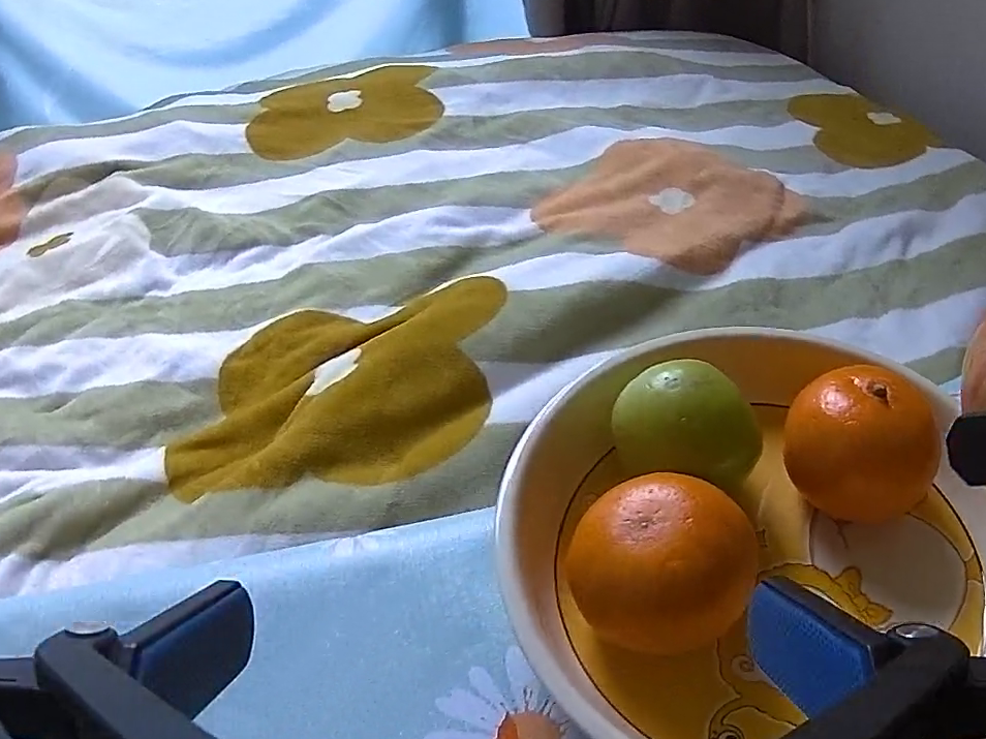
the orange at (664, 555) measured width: 5.7 cm.
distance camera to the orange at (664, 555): 21.7 cm.
